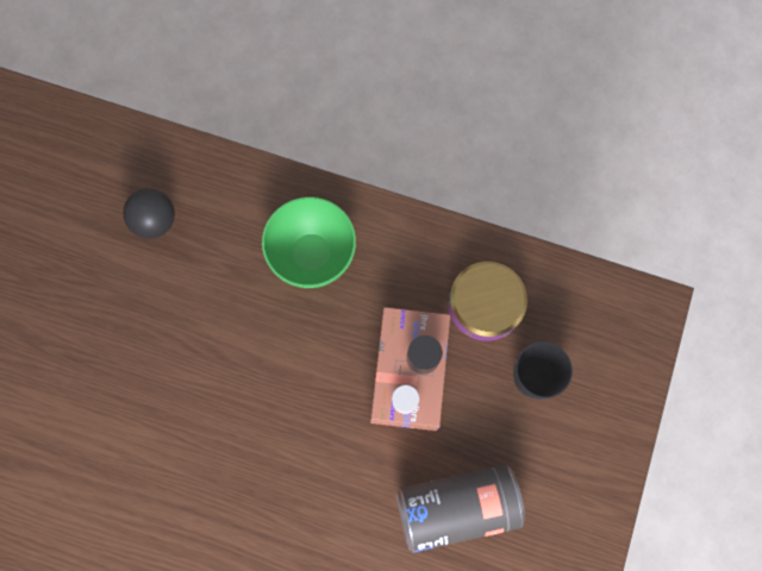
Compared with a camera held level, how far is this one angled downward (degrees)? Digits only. 76
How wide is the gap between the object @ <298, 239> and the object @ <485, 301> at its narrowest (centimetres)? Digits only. 11.4
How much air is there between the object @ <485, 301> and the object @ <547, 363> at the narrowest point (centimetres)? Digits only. 2.7
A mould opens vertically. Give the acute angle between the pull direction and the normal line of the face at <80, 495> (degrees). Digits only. 0
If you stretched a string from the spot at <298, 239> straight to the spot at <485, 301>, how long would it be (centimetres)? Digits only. 22.6
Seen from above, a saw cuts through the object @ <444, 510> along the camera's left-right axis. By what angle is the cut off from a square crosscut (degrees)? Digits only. 74
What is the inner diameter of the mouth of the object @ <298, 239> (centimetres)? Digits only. 9.9
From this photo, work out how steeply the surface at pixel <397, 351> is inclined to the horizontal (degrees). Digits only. 0
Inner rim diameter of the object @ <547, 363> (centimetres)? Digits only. 5.7
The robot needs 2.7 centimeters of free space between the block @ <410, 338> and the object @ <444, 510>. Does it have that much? yes
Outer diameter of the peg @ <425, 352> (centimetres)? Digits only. 3.6
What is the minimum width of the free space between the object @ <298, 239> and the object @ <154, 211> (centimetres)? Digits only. 10.6
